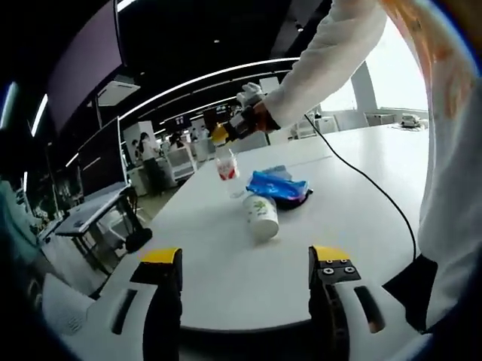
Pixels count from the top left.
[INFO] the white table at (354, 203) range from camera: 30 cm
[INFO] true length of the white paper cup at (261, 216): 9 cm
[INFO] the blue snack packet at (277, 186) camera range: 36 cm
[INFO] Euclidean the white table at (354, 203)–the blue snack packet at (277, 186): 19 cm
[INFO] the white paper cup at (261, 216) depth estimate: 27 cm
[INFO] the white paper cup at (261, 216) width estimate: 6 cm
